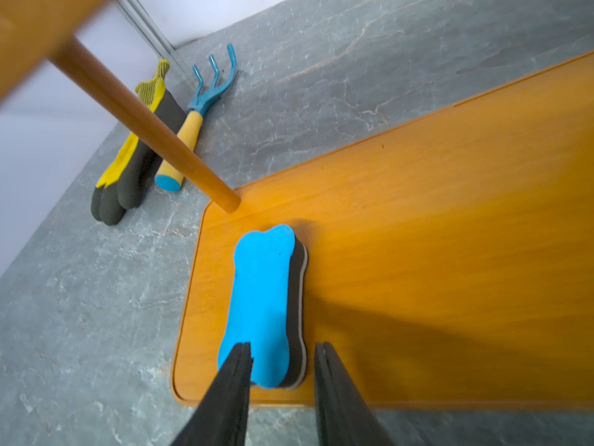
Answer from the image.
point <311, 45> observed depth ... 27.8 centimetres
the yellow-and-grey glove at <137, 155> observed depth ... 27.2 centimetres
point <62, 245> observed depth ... 31.9 centimetres
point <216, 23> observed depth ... 46.7 centimetres
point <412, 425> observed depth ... 10.2 centimetres
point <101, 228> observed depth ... 29.2 centimetres
